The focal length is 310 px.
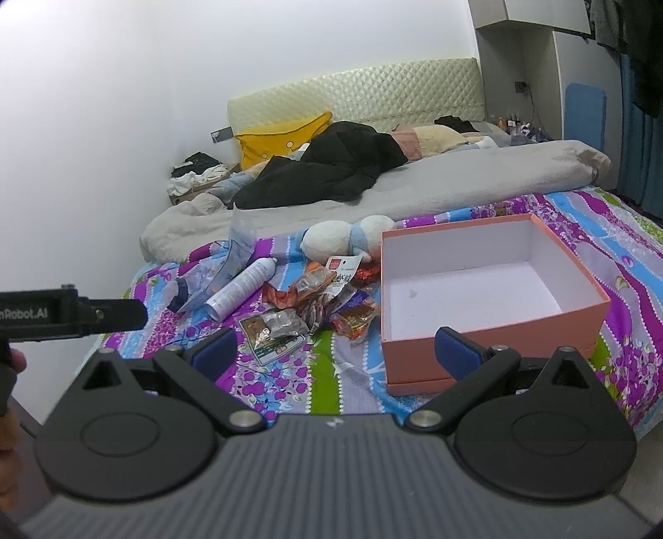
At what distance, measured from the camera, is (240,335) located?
594 mm

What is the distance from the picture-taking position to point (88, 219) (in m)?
1.098

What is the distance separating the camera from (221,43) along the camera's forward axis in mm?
1737

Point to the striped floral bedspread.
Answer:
(630,290)

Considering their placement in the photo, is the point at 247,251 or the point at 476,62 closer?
the point at 247,251

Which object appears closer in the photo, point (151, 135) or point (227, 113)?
point (151, 135)

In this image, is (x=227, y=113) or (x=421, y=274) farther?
(x=227, y=113)

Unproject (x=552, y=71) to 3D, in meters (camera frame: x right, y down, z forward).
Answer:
(1.421, -1.217, 1.368)

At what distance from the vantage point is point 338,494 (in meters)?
0.038

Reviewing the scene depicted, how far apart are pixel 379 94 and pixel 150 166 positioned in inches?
62.02

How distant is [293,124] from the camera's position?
189.1 cm

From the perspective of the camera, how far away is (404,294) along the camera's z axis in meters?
0.617

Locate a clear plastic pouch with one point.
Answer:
[216, 274]

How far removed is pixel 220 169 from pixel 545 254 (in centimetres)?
199.6

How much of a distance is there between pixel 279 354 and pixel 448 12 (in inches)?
93.69

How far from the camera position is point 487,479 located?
0.037 m

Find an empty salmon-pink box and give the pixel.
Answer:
[489, 303]

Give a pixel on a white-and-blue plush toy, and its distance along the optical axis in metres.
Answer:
(344, 239), 0.706 metres

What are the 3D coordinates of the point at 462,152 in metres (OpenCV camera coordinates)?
(0.494, -0.410, 1.093)

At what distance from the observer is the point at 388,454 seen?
4.6 cm

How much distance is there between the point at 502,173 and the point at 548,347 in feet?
2.361

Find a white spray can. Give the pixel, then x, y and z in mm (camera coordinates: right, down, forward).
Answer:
[240, 288], at (-223, 73, 694)
